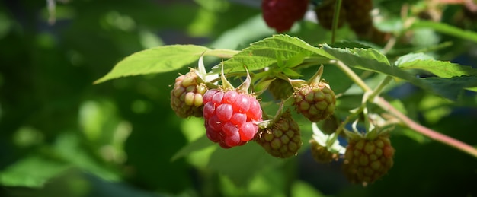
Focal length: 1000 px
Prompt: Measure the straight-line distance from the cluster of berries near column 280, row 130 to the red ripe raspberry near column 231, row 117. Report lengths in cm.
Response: Approx. 1.9 centimeters.

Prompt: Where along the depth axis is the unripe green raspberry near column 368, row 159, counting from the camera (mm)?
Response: Approx. 324 millimeters.

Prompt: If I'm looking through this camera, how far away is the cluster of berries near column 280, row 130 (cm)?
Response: Approx. 29.6 centimeters.

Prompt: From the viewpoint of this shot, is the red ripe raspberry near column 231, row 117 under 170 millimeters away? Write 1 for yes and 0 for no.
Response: 0

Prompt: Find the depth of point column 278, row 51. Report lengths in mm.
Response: Approx. 298 millimeters.

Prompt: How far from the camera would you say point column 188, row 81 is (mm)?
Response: Approx. 303 millimeters.

